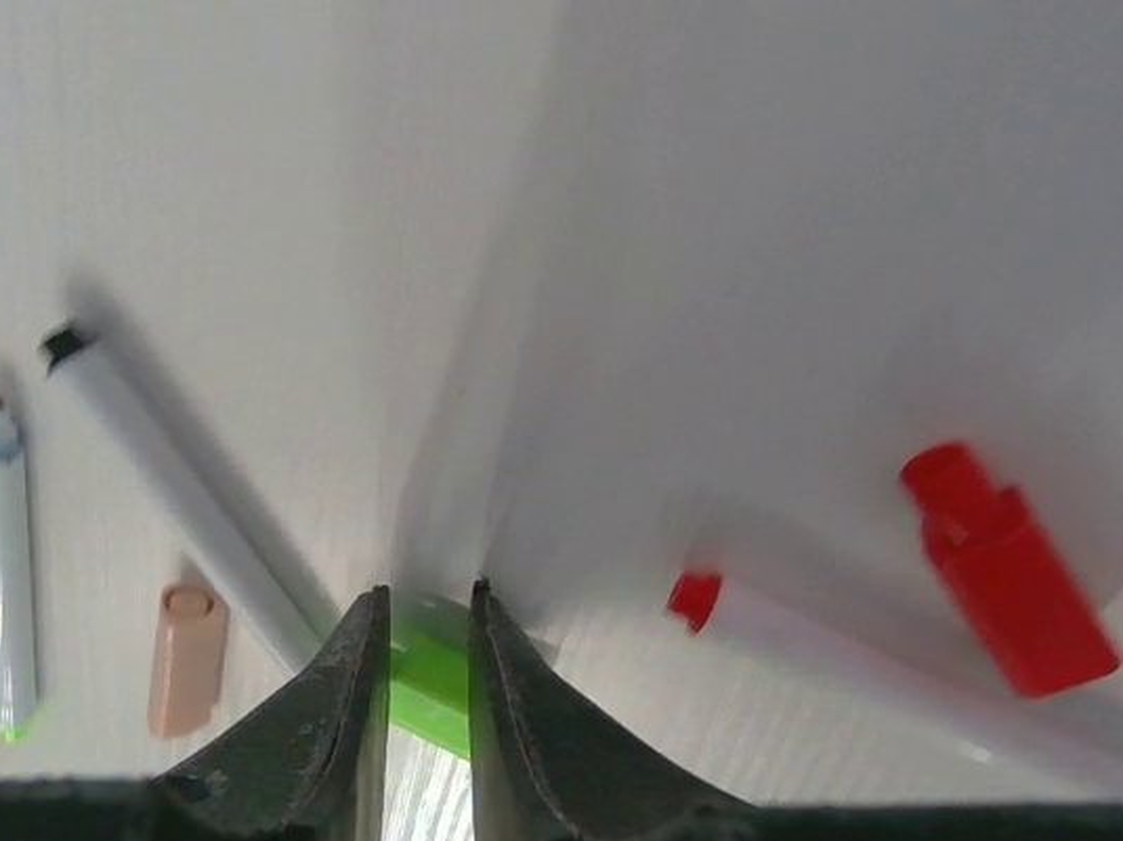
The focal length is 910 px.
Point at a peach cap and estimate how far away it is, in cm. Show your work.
Position in the image: (187, 657)
Endpoints: (153, 652), (224, 662)
Size in the image = sqrt((224 - 153)^2 + (662 - 652)^2) = 72 px
Physical size: about 1.3 cm
Distance = focal length * physical size / size in the image = 910 * 1.3 / 72 = 16.4 cm
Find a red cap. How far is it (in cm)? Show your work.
Position in the image: (1006, 567)
Endpoints: (927, 449), (1074, 686)
Size in the image = sqrt((1074 - 927)^2 + (686 - 449)^2) = 279 px
Physical size: about 3.6 cm
Distance = focal length * physical size / size in the image = 910 * 3.6 / 279 = 11.7 cm
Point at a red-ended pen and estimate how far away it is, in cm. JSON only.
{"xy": [842, 651], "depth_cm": 12.8}
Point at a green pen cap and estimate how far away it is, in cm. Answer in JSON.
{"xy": [429, 691], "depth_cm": 15.1}
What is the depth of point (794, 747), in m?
0.14
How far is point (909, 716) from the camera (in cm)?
13.0
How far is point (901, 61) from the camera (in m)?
0.10
